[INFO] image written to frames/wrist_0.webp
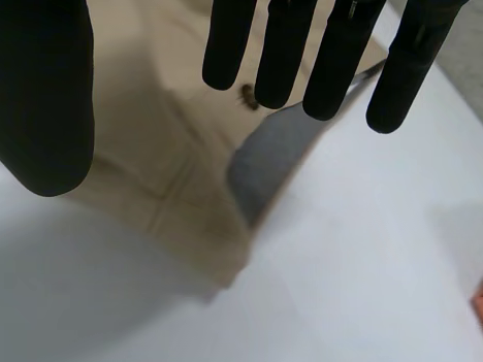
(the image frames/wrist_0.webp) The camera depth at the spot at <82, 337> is 15 cm.
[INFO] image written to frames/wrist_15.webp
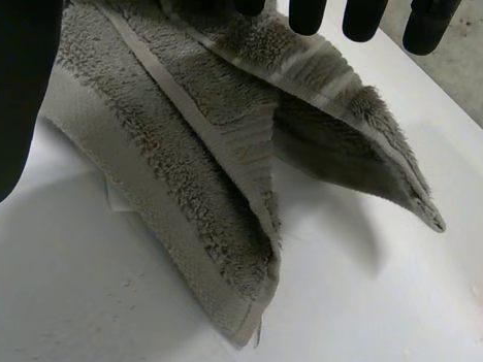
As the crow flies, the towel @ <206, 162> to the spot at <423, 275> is 15 cm.
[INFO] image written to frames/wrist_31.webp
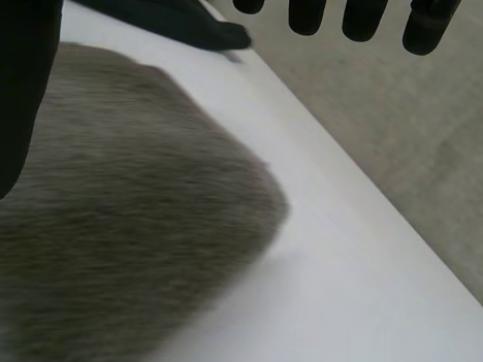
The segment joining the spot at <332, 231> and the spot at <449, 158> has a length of 29 cm.
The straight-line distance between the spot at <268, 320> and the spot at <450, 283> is 40 cm.
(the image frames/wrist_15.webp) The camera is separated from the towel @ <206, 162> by 17 cm.
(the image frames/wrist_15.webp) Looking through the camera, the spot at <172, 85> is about 17 cm away.
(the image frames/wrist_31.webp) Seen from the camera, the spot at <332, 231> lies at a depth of 42 cm.
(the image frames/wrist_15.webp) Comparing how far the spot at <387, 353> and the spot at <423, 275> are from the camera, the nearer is the spot at <387, 353>.
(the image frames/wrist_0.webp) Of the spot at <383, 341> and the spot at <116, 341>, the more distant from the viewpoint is the spot at <383, 341>.
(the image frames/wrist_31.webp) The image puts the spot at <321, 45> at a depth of 73 cm.
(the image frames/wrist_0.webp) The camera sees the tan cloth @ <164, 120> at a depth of 23 cm.
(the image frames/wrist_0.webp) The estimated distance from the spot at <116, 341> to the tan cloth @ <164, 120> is 12 cm.
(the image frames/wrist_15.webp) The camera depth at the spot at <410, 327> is 20 cm.
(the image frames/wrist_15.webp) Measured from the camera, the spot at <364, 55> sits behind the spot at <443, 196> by 13 cm.
